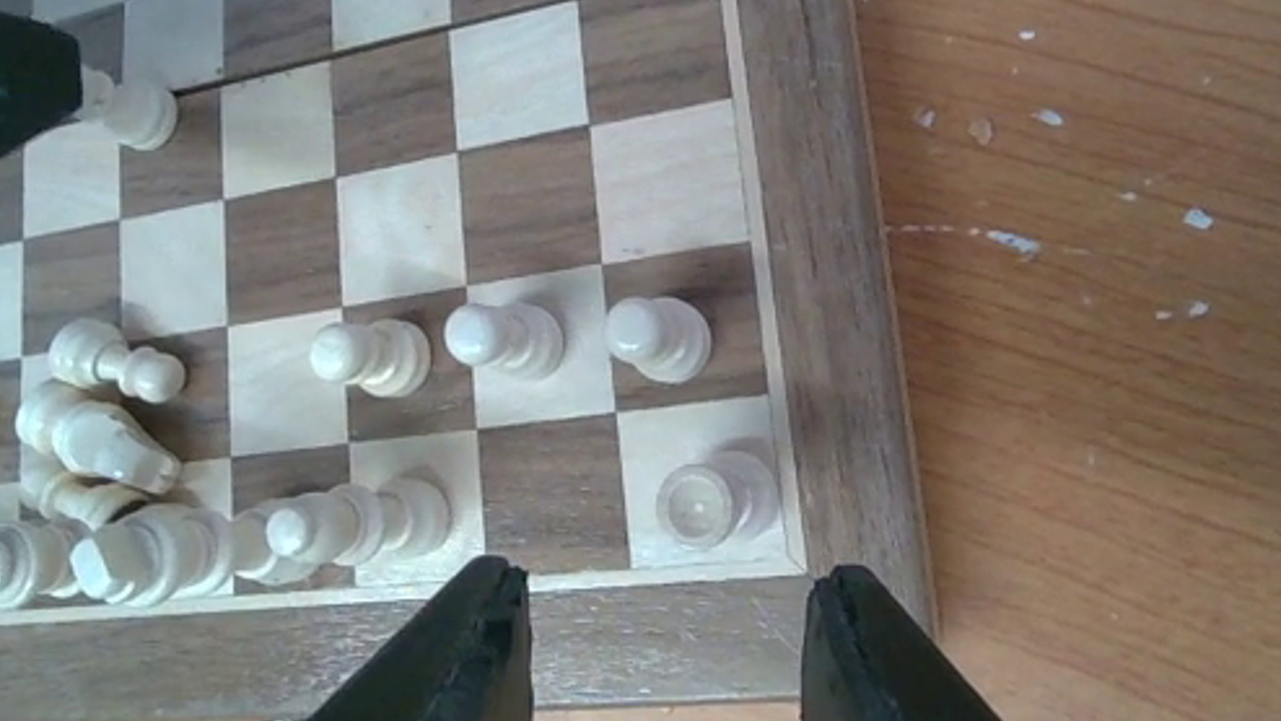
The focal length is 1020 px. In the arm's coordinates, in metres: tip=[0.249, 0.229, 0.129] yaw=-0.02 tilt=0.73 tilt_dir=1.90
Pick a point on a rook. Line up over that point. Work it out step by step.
Rook: pixel (716, 494)
Going straight down, the gripper lands at: (835, 534)
Error right in the image ≈ -0.014 m
Error up in the image ≈ 0.008 m
Image right, in the arm's axes = (cos(yaw), sin(yaw)) = (cos(-0.02), sin(-0.02)) = (1.000, -0.020)
Image up, in the arm's axes = (-sin(yaw), cos(yaw)) = (0.020, 1.000)
Move = error right × image right + error up × image up = -0.014 × (1.000, -0.020) + 0.008 × (0.020, 1.000) = (-0.014, 0.008) m
Target = tip + move = (0.249, 0.229) + (-0.014, 0.008) = (0.235, 0.237) m
Distance to move = √((-0.014)² + 0.008²) = 0.016 m
Lined up before the move (within 0.02 m)? 0.016 < 0.02, so yes
